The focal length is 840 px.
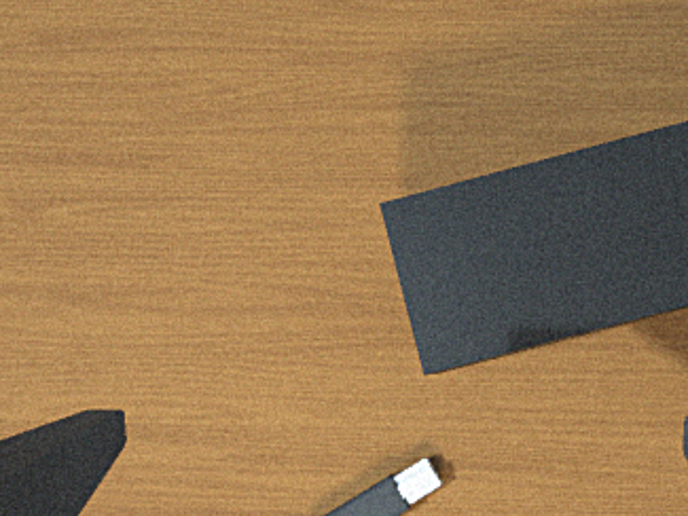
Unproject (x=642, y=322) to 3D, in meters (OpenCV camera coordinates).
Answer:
(0.120, 0.026, 0.328)

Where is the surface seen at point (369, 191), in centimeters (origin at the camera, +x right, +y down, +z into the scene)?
(1.1, -2.8, 35.3)

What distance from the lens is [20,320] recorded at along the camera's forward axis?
1.213 feet

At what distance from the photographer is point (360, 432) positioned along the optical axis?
340 mm

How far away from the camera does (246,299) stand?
1.166ft

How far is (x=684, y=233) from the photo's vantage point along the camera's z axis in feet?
0.855

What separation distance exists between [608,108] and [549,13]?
0.048 m

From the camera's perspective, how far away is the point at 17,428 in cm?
36.3

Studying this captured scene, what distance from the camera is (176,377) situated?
0.356 meters

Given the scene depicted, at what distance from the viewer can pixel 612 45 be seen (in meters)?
0.345

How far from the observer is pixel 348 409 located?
1.123 feet

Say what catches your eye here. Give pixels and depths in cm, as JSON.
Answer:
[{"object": "plug", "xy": [373, 508], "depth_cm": 32.4}, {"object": "block", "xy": [661, 220], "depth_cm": 26.2}]
